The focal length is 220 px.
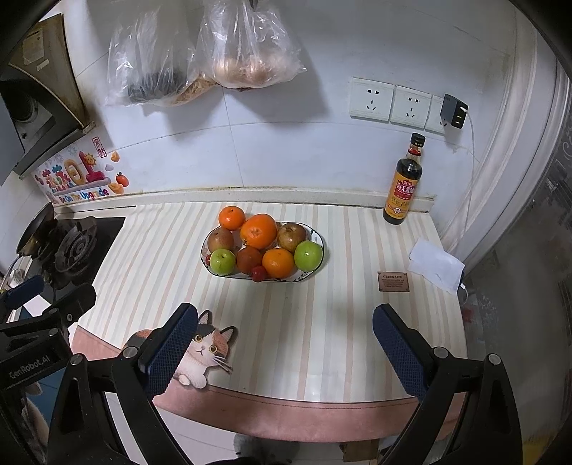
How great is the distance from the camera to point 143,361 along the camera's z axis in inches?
2.44

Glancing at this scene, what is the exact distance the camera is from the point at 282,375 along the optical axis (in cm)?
34.2

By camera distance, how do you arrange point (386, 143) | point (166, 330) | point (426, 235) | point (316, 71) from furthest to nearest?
point (426, 235) > point (386, 143) > point (316, 71) > point (166, 330)

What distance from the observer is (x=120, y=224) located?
607 millimetres

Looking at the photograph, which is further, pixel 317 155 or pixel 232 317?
pixel 317 155

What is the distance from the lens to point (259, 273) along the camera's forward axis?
417 millimetres

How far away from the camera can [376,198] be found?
554 millimetres

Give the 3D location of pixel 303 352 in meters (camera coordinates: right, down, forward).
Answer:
(0.034, 0.197, 0.367)

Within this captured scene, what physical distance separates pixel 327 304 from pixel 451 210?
0.503m

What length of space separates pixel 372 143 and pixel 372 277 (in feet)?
0.980

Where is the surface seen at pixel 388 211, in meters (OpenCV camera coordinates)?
(0.265, -0.081, 0.522)

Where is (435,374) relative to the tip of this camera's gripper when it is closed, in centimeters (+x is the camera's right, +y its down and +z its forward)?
(5.3, 1.0, -7.4)

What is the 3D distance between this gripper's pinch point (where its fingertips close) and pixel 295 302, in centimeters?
31.1

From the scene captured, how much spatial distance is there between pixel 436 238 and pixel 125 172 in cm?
95.8

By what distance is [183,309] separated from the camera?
0.099 meters

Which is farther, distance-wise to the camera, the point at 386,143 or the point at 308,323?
the point at 386,143

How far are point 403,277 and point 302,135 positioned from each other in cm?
38.9

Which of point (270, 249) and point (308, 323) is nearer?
point (308, 323)

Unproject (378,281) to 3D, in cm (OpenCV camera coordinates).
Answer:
(20.0, 8.1, 44.2)

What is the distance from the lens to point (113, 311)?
420 millimetres

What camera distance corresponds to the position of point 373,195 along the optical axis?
550mm

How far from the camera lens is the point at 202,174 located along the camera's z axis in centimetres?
56.6

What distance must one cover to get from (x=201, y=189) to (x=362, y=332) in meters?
0.557

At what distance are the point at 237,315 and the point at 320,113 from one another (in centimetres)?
44.6

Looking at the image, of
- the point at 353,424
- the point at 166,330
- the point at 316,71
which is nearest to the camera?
the point at 166,330

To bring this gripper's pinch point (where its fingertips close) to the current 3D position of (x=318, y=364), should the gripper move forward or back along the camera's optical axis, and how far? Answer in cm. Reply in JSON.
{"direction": "forward", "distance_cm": 22.2}

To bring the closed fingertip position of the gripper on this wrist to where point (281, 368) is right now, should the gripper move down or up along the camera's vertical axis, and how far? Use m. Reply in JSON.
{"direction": "down", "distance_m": 0.185}
